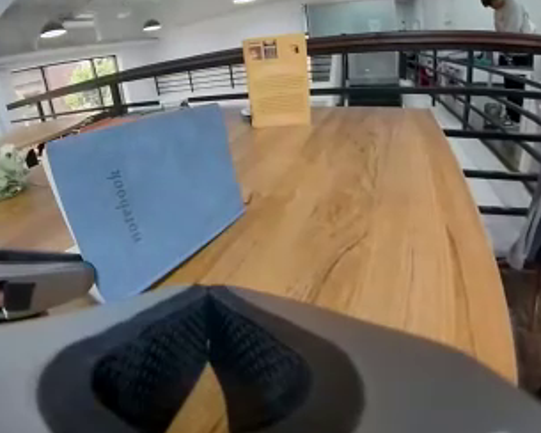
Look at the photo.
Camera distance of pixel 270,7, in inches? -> It's roughly 201.6 in from the lens.
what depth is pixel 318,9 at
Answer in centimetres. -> That's 524.6 cm.
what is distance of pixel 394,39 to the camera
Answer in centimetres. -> Somewhere near 90.3 cm.
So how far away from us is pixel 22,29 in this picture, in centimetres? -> It's 300.0 cm away.
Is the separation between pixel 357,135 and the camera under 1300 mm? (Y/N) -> Y
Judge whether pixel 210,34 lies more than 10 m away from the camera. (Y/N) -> N
